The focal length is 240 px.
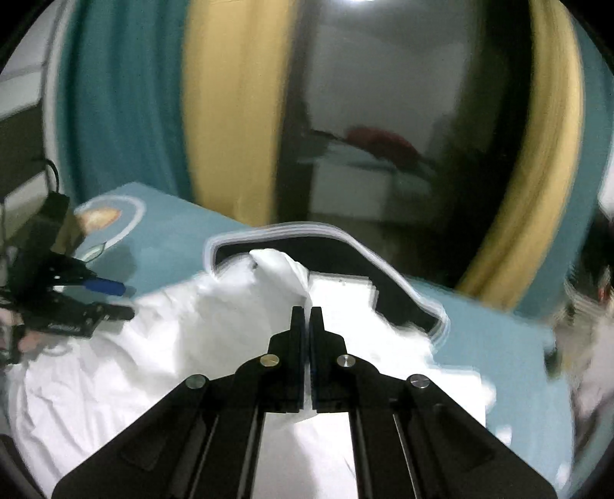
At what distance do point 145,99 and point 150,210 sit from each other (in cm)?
27.6

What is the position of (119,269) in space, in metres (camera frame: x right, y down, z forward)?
(-0.306, 0.025, 0.303)

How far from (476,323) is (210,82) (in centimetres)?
67.5

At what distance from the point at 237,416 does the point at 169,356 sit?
18.1 cm

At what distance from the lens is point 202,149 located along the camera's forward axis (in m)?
0.471

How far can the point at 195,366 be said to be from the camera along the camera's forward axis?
17.9 cm

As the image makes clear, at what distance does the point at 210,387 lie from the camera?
0.062 metres

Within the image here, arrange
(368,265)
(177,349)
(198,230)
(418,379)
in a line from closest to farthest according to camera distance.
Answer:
(418,379), (177,349), (368,265), (198,230)

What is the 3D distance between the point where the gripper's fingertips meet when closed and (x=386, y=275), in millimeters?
160

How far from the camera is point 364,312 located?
0.243m

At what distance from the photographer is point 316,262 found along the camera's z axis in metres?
0.278

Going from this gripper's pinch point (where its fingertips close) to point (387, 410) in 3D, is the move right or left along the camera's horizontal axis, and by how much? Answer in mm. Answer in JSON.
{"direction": "right", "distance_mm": 21}

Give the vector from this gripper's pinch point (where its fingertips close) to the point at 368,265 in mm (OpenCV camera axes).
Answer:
(73, -23, 137)

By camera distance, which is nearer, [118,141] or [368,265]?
[368,265]

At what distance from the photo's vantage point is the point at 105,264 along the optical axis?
303 millimetres

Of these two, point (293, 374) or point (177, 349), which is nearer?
point (293, 374)

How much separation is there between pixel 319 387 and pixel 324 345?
0.021m

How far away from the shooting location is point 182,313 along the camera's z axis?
0.706 ft

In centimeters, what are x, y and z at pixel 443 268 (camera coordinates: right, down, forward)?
(60.2, 6.2, 89.3)

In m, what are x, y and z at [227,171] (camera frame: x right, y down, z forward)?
(-0.170, -0.184, 0.487)

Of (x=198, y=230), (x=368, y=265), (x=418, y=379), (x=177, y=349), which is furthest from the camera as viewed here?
(x=198, y=230)

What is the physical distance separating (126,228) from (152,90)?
1.057ft

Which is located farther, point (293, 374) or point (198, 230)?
point (198, 230)

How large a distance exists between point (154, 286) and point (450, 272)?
100.5 cm

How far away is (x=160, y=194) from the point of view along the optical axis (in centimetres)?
51.9

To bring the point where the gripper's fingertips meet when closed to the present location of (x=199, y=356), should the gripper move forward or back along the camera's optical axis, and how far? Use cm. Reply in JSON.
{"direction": "forward", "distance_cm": 5.6}

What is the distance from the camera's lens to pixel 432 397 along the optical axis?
0.174 ft
